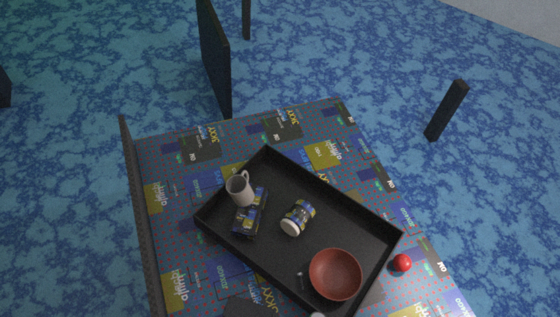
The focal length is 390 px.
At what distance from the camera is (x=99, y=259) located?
2.088 metres

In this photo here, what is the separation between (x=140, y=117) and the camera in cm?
270.5

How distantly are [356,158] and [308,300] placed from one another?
0.614 m

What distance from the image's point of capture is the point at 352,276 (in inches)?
49.68

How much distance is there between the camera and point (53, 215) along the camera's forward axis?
2.219 meters

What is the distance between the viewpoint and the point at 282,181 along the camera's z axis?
1481mm

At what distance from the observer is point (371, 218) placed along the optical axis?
1373mm

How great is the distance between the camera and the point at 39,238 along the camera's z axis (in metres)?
2.134

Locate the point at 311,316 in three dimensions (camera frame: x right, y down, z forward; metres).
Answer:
(0.087, 0.437, 1.070)

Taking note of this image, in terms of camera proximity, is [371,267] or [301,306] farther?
[371,267]

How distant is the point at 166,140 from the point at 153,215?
0.340 metres

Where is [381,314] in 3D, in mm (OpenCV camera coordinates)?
(320, 493, 1218)

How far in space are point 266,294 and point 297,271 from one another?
126mm

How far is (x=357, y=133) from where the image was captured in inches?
65.45

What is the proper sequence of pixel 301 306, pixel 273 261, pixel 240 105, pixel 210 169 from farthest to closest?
pixel 240 105, pixel 210 169, pixel 273 261, pixel 301 306

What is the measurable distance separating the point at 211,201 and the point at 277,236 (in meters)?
0.260

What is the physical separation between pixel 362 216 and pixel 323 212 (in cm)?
14.1

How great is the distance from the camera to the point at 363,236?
4.495 feet

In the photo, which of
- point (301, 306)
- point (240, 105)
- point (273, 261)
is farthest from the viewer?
point (240, 105)

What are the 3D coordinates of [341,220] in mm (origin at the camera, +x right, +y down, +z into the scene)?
(222, 224, 1402)

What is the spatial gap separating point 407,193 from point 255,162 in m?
1.371

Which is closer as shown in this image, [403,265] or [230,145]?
[403,265]

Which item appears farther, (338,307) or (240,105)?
(240,105)
